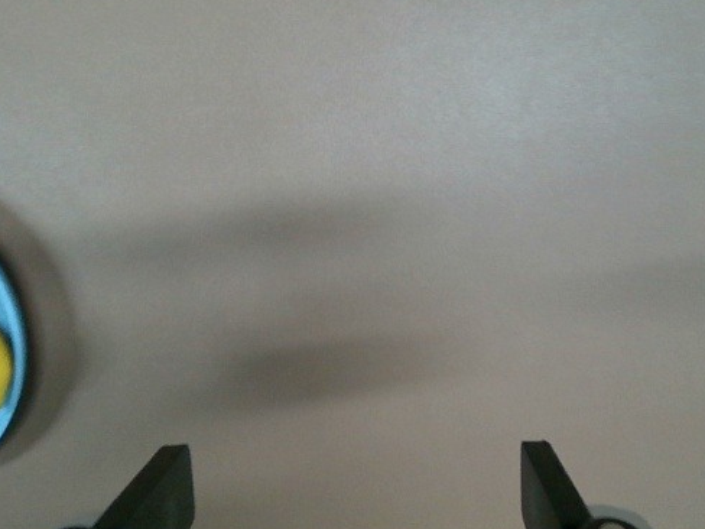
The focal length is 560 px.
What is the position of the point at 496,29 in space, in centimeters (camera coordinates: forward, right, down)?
(30.7, 8.2, -13.3)

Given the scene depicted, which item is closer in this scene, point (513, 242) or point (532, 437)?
point (513, 242)

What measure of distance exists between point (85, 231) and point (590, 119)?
30.9 cm

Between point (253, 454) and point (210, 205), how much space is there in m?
0.163

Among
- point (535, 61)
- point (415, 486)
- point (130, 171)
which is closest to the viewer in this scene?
point (535, 61)

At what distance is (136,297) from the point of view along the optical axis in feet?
1.169

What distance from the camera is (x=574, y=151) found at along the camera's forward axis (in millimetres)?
318

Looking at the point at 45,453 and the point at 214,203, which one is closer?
the point at 214,203

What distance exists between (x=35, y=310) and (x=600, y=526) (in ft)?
1.168

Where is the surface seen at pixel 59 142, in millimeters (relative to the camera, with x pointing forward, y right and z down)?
(339, -172, -72)

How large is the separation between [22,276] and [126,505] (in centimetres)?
28.6

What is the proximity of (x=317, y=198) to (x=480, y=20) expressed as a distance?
0.138 meters

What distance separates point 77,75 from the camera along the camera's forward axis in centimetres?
33.0

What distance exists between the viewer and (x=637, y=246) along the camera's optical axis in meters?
0.326

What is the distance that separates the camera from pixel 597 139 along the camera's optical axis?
1.035ft

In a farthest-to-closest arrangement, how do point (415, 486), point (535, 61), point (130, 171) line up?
point (415, 486)
point (130, 171)
point (535, 61)

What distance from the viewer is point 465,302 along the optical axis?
1.120 feet

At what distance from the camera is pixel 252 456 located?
1.225 feet

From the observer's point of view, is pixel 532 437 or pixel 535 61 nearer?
pixel 535 61

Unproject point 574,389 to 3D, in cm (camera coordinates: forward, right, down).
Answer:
(34.8, 14.1, 8.0)

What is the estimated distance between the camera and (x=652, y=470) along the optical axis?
35.6 centimetres

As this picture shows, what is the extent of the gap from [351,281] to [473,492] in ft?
0.535

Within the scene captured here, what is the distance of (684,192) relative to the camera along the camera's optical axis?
0.318m
